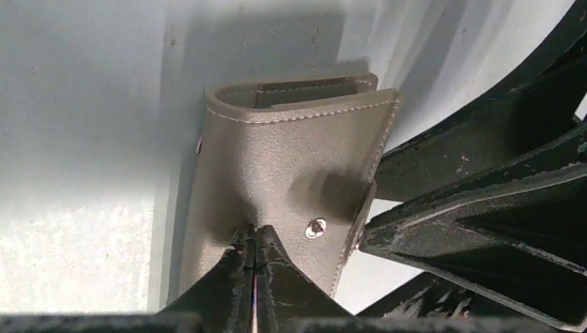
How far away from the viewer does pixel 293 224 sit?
157 mm

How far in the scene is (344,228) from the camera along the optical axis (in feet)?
0.584

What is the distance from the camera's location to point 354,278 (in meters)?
0.268

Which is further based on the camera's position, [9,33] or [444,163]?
[444,163]

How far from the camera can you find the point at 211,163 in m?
0.128

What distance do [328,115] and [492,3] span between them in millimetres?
126

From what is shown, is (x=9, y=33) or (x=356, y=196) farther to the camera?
(x=356, y=196)

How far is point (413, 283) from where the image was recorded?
1.146 feet

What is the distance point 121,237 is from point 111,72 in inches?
1.99

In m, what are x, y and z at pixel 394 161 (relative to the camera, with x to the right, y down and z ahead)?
(0.042, -0.002, 0.199)

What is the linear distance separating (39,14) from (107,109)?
2.7cm

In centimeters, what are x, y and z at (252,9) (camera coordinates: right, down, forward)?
(-1.1, -4.2, 12.5)

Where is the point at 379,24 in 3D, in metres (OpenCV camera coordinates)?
(0.030, -0.050, 0.167)

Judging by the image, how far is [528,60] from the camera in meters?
0.191

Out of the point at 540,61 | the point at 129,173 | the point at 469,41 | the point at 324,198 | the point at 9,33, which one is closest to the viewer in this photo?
the point at 9,33

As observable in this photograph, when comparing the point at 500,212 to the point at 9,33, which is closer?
the point at 9,33

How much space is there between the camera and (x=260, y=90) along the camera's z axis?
0.136 metres

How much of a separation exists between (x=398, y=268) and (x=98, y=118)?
0.811 feet

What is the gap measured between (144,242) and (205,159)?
3.5 centimetres

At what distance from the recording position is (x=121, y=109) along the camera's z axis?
111 mm

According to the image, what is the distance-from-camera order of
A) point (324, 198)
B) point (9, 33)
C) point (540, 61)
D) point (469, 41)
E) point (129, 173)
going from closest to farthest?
point (9, 33), point (129, 173), point (324, 198), point (540, 61), point (469, 41)

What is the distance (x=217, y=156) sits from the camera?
127mm
